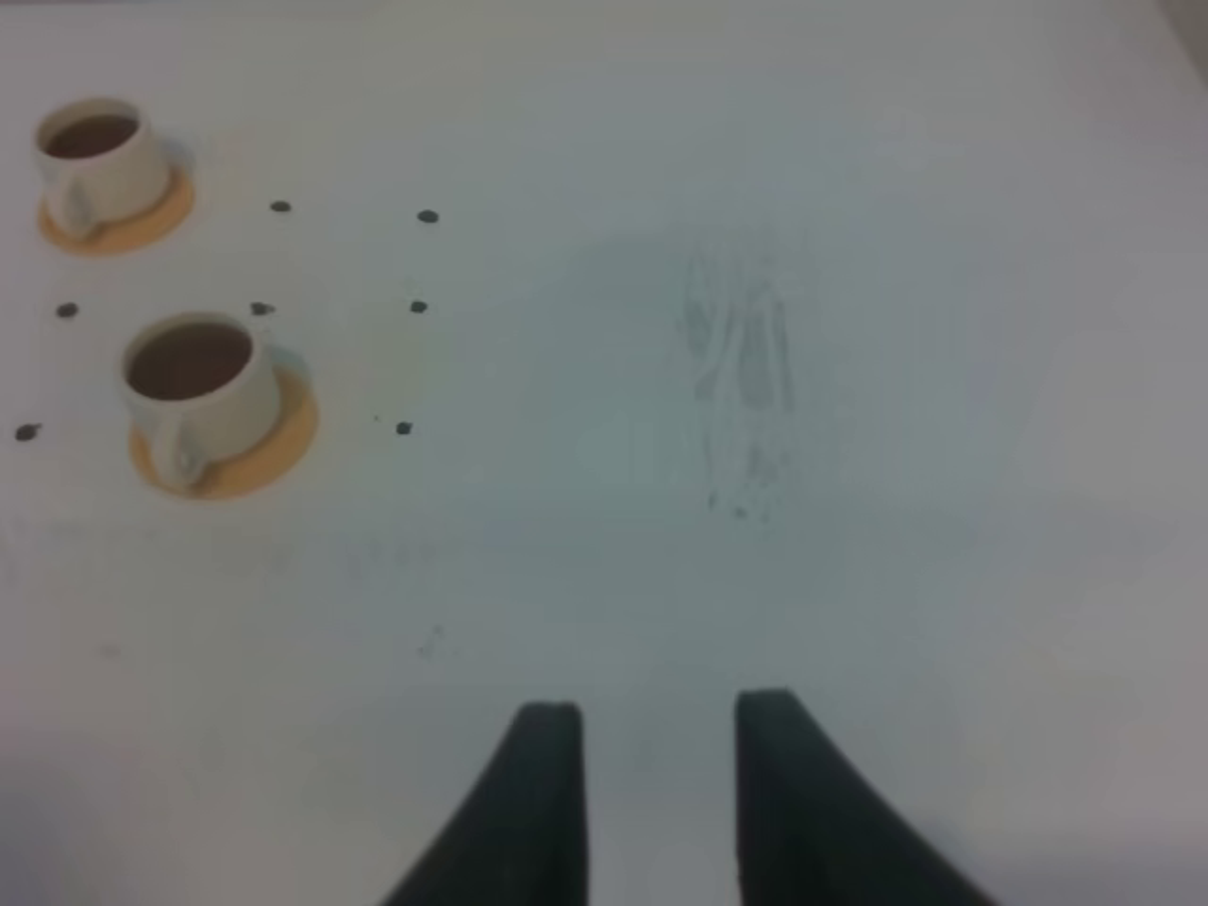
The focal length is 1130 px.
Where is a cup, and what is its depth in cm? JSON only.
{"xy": [199, 382], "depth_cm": 45.0}
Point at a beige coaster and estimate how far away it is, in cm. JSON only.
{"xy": [229, 480], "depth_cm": 44.6}
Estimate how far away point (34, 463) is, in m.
0.461
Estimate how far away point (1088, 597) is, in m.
0.408
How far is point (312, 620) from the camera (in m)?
0.411
